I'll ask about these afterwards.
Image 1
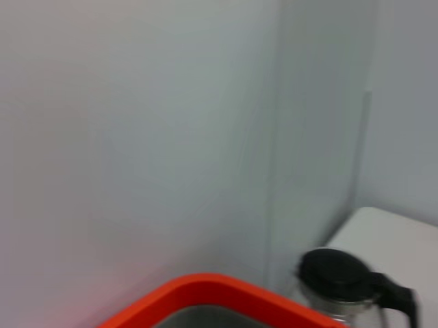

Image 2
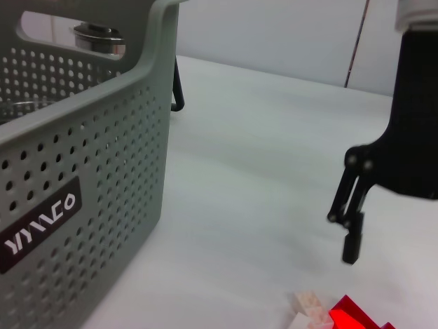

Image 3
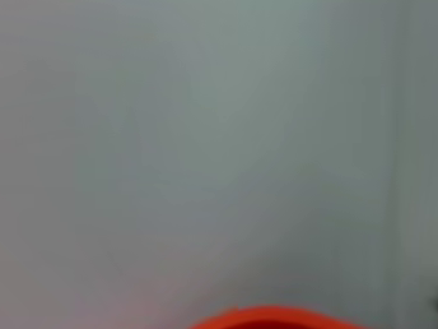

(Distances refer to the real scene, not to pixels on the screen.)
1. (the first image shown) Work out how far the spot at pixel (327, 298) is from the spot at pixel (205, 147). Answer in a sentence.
The spot at pixel (205, 147) lies at a distance from the spot at pixel (327, 298) of about 19.9 cm.
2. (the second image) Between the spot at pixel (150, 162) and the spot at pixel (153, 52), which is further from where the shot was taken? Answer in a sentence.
For the spot at pixel (153, 52) versus the spot at pixel (150, 162), the deeper object is the spot at pixel (150, 162).
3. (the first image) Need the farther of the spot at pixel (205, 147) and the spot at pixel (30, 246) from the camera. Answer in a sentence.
When the spot at pixel (205, 147) and the spot at pixel (30, 246) are compared by camera distance, the farther is the spot at pixel (205, 147).
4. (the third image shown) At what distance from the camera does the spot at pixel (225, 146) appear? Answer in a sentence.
The camera sees the spot at pixel (225, 146) at a depth of 33.0 cm.
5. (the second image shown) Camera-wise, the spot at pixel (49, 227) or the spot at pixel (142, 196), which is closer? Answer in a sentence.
Checking the spot at pixel (49, 227) against the spot at pixel (142, 196), the one with less depth is the spot at pixel (49, 227).
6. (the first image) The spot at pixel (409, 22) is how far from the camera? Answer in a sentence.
The distance between the lens and the spot at pixel (409, 22) is 63.8 cm.
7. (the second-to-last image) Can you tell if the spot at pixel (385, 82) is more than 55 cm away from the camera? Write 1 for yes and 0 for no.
1
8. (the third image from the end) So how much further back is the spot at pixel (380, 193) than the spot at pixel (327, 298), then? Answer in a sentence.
From the viewpoint, the spot at pixel (380, 193) is farther than the spot at pixel (327, 298) by approximately 35.1 cm.
